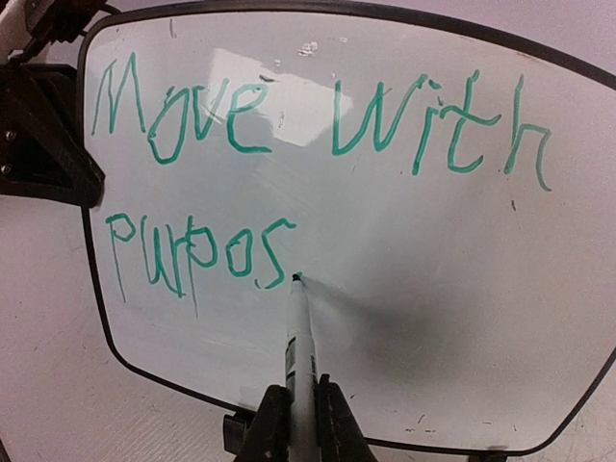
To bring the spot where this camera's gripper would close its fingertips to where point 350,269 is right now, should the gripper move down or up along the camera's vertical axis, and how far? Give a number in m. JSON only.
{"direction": "up", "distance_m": 0.036}

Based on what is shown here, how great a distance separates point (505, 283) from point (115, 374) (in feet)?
0.841

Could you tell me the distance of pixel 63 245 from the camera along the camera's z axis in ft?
0.921

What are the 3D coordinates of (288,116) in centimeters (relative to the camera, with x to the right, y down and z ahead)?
(-0.4, -4.1, 11.3)

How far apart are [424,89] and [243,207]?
0.081 meters

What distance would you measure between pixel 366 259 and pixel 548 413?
0.145m

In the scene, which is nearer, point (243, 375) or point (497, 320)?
point (497, 320)

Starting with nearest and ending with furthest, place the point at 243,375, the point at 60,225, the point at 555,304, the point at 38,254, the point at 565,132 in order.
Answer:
1. the point at 565,132
2. the point at 555,304
3. the point at 243,375
4. the point at 38,254
5. the point at 60,225

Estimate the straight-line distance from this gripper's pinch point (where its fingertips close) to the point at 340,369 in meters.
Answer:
0.057

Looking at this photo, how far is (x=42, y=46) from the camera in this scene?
0.384 ft

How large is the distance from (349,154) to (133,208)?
102mm

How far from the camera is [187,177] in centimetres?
13.0

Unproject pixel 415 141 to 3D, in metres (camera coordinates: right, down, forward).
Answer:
(0.039, -0.031, 0.106)

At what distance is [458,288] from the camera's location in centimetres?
12.0

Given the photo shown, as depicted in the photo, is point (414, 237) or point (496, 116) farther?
point (414, 237)

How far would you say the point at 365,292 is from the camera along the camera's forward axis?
5.11 inches

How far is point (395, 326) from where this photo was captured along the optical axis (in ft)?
0.433

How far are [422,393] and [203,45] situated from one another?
181 millimetres

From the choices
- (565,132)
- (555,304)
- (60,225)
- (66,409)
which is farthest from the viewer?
(60,225)

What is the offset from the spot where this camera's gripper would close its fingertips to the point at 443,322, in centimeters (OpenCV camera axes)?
(5.7, -1.3, 3.3)

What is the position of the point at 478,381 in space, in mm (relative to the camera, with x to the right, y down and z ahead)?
(85, 72, 132)

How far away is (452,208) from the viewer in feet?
0.362

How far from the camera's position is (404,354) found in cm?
13.6

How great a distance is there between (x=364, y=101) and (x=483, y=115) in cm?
4.2

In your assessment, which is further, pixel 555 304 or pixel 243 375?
pixel 243 375

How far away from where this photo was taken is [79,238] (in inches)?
11.26

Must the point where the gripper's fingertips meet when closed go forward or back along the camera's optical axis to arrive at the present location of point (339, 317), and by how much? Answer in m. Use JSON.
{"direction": "forward", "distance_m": 0.043}
